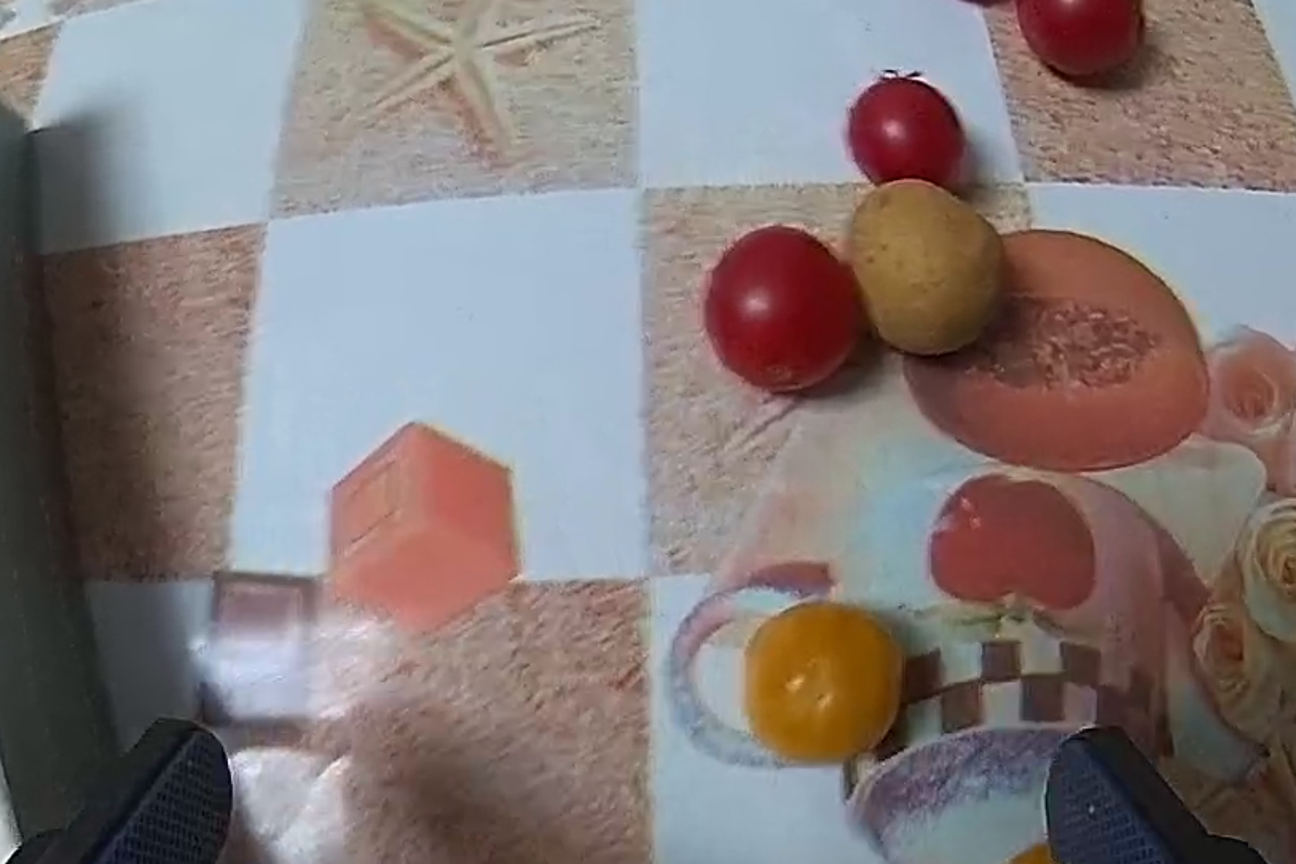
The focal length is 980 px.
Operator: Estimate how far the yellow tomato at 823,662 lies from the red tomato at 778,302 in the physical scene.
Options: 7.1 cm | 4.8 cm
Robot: 4.8 cm
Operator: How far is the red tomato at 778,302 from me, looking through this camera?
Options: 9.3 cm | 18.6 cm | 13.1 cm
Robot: 13.1 cm
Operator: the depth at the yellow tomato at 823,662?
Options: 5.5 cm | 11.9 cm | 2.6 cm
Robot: 11.9 cm
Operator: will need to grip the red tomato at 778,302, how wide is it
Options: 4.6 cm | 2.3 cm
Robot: 2.3 cm
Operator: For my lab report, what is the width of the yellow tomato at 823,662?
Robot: 2.0 cm
